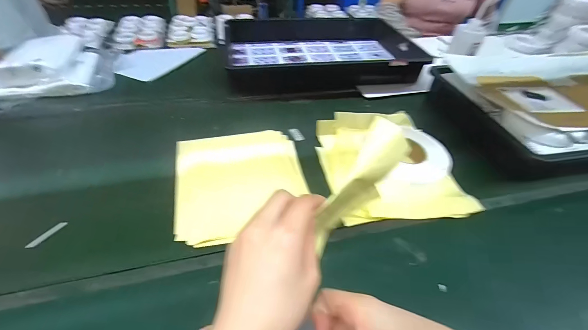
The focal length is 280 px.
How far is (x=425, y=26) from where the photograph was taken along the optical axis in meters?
1.235

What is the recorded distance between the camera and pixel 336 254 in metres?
0.428

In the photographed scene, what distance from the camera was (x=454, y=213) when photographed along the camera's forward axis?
1.527ft

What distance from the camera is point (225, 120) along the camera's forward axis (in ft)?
2.096

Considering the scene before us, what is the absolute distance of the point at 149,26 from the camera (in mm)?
2154

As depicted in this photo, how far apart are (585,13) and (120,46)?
2373mm

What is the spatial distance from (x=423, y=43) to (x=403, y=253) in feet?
3.283

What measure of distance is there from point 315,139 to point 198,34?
194.9cm

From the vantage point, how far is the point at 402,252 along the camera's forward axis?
16.42 inches

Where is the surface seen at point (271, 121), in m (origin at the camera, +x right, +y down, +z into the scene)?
(-0.052, -0.101, 0.641)

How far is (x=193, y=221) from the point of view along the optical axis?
1.441 feet

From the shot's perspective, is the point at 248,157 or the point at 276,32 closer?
the point at 248,157

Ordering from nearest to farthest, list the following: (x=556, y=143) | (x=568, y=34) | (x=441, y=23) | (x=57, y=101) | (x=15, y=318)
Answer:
1. (x=15, y=318)
2. (x=556, y=143)
3. (x=57, y=101)
4. (x=568, y=34)
5. (x=441, y=23)

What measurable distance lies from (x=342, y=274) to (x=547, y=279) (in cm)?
58.2

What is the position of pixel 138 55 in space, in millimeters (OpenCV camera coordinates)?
(-462, -325, 822)

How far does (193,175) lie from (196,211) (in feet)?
0.238

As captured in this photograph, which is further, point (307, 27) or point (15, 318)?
point (307, 27)

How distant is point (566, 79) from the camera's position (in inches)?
24.84

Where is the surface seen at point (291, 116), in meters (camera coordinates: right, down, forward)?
(-0.005, -0.115, 0.658)

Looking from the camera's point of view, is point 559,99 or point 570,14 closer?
point 559,99

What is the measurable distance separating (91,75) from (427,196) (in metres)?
0.820

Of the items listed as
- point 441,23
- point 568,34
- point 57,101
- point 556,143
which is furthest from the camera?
point 441,23

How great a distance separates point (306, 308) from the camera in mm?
190
